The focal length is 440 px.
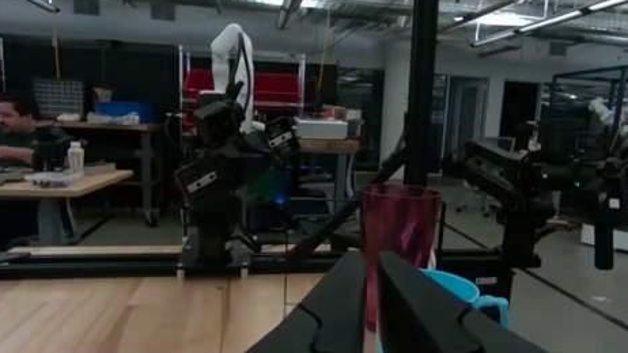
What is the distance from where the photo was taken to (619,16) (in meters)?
4.705

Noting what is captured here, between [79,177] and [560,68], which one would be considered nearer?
[79,177]

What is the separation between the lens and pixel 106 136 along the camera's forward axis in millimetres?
3979

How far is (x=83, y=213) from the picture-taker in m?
4.289

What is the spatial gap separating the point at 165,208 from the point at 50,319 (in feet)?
12.952

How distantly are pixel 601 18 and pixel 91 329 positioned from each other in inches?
226.30

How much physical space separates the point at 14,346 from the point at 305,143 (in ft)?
6.608

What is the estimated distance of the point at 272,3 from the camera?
4836mm

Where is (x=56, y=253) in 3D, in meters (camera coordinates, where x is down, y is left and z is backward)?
(0.146, 0.485, -0.845)

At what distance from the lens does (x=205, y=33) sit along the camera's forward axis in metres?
4.980

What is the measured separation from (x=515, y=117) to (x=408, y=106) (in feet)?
15.457

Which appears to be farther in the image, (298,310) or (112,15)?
(112,15)

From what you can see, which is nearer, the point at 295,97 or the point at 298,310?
the point at 298,310

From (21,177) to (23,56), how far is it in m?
2.813

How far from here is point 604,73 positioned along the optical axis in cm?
479.6

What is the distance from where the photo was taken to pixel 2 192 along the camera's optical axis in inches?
78.20

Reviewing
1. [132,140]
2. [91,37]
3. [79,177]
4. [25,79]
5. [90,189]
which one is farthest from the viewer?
[91,37]

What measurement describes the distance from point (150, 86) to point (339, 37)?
2096mm

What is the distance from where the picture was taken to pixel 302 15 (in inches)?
199.44

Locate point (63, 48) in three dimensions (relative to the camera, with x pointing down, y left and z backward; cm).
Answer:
(-125.0, 244.4, -447.7)

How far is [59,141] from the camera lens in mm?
2499

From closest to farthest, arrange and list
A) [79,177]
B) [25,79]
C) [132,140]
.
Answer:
[79,177] → [132,140] → [25,79]

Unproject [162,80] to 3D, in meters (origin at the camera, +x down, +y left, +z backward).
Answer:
(-0.952, 1.508, -4.531)
